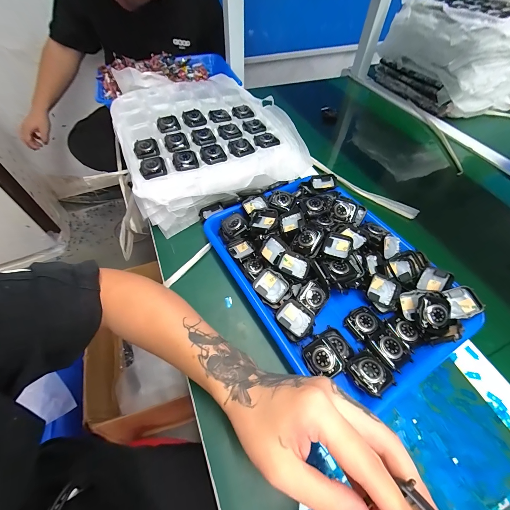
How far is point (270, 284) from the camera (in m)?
0.333
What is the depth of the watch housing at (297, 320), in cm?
31.2
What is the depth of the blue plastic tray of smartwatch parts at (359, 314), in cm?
35.4
